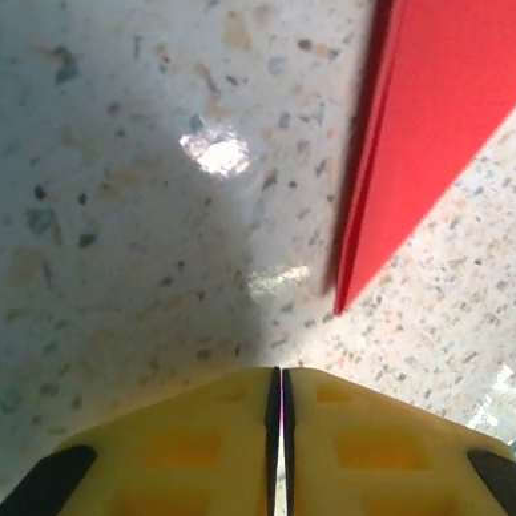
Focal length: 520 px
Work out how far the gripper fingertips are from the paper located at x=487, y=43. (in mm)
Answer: Something like 70 mm.
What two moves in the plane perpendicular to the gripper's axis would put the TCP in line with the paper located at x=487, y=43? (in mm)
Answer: Go 34 mm to the right and 57 mm up.
